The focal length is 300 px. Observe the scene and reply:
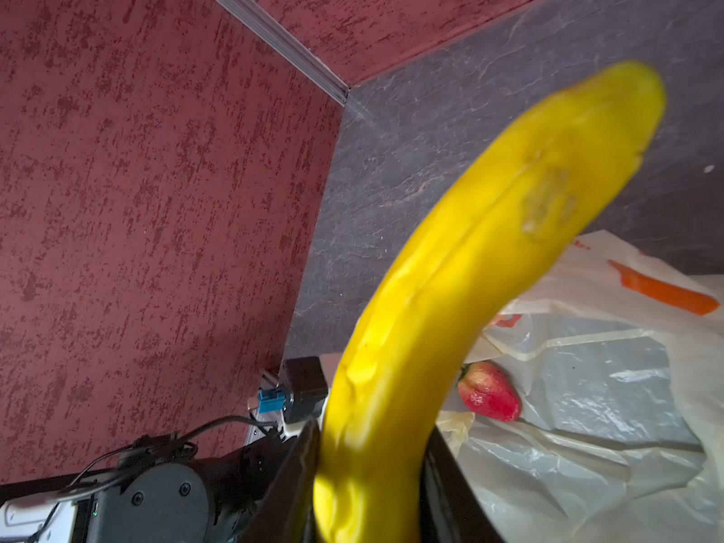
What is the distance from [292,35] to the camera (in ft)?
2.305

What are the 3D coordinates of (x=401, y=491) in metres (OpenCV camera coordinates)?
(0.009, 0.049, 0.073)

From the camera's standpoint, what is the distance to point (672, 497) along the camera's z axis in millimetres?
272

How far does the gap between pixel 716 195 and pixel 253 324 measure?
78.9 centimetres

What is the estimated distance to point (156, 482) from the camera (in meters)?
0.192

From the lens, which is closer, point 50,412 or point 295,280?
point 50,412

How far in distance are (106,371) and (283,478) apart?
2.240 ft

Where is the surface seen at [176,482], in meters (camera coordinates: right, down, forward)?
(-0.115, 0.122, 0.192)

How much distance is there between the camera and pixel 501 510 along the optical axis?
0.332 meters

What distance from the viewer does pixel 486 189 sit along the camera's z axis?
0.066 m

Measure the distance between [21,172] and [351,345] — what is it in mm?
667

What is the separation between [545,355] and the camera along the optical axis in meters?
0.363

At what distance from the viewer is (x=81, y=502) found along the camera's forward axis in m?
0.206

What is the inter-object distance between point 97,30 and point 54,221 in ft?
1.016

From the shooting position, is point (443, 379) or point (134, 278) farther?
point (134, 278)

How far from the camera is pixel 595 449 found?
1.031ft

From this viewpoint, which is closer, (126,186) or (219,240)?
(126,186)
